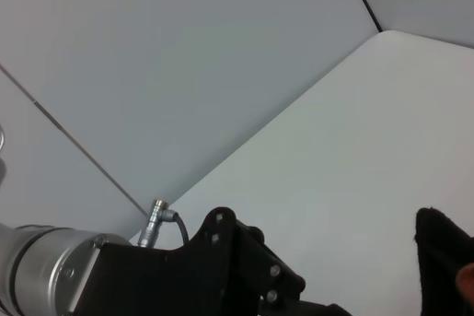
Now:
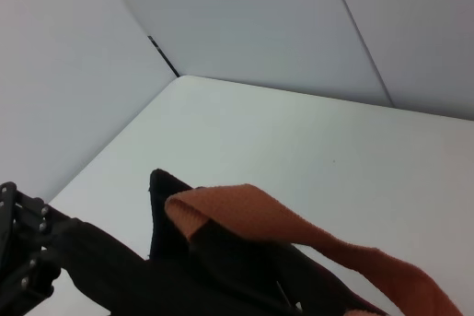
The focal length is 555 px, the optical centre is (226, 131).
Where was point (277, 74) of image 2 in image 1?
out of view
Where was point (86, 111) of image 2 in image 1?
[271, 67]
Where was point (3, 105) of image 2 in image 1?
[187, 55]
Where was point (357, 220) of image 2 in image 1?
out of view
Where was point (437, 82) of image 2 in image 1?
out of view
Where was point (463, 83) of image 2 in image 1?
out of view
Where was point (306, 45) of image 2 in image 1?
out of view
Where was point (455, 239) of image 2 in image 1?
out of view
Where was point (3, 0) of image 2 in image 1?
out of view
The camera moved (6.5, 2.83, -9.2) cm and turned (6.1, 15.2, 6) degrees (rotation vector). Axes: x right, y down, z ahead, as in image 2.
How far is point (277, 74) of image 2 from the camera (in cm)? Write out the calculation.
In image 1: out of view, so can't triangulate
Depth by eye ≈ 70.4 cm
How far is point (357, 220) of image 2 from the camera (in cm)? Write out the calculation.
In image 1: out of view, so can't triangulate
Depth by eye ≈ 48.8 cm
